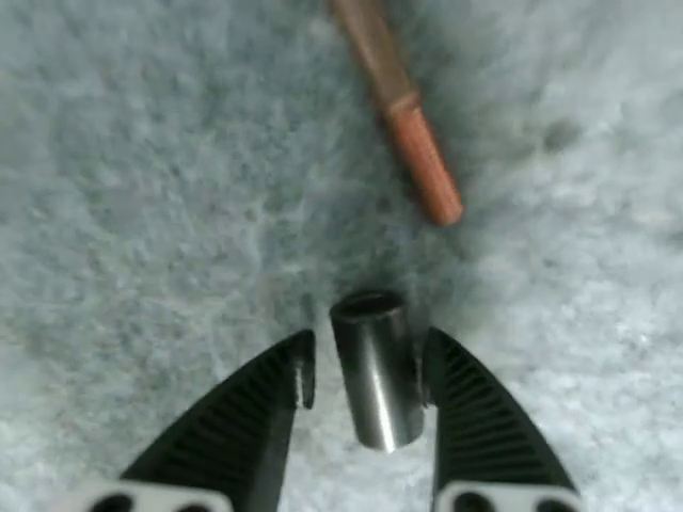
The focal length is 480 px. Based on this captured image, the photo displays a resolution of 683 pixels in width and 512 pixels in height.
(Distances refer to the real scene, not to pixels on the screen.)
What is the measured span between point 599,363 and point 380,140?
81 millimetres

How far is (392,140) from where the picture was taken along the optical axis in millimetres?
107

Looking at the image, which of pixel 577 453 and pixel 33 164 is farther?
pixel 577 453

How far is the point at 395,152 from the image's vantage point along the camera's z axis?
108mm

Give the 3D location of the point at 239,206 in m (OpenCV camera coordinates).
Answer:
(-0.025, -0.011, 0.107)

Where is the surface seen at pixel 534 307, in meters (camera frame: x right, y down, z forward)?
(0.045, 0.013, 0.121)

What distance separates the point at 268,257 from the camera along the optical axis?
0.363ft

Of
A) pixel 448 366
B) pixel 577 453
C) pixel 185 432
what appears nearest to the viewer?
pixel 185 432

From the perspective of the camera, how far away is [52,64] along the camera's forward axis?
9.6cm

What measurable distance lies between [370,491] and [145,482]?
73mm

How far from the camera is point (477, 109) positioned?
10.8cm

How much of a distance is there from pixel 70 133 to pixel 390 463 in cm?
10.9

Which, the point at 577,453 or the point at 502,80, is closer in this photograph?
the point at 502,80

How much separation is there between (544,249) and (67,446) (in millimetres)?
125

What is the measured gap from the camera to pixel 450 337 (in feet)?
0.385

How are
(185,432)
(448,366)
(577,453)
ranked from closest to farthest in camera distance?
(185,432), (448,366), (577,453)

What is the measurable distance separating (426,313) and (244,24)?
7.6 centimetres

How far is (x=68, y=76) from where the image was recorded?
9.7cm

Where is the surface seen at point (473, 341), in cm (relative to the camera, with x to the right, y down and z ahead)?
(3.0, 2.2, 12.2)

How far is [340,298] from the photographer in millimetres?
116

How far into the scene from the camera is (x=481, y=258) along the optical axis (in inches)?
4.56

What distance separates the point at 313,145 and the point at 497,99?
42 mm

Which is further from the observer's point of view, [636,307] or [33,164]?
[636,307]
